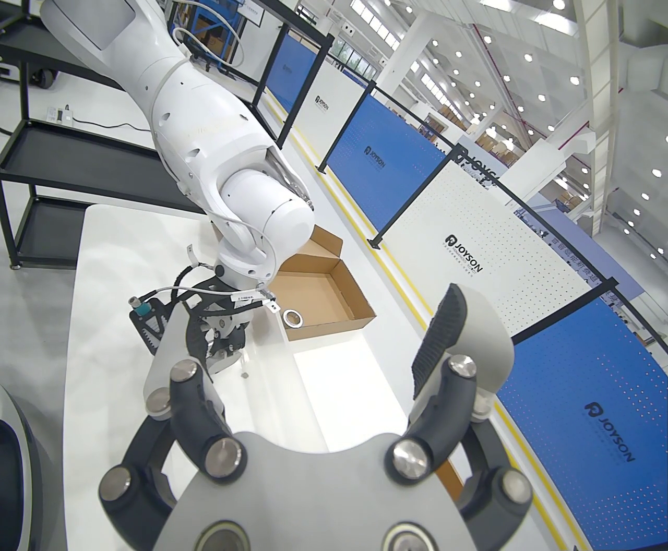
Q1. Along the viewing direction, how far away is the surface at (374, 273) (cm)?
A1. 196.6

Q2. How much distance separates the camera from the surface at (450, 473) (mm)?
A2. 458

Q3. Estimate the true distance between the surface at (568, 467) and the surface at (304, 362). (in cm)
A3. 179.8

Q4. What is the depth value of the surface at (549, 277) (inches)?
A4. 53.8

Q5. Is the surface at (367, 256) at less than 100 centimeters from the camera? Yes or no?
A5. no

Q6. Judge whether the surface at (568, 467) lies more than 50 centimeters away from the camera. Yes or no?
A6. yes

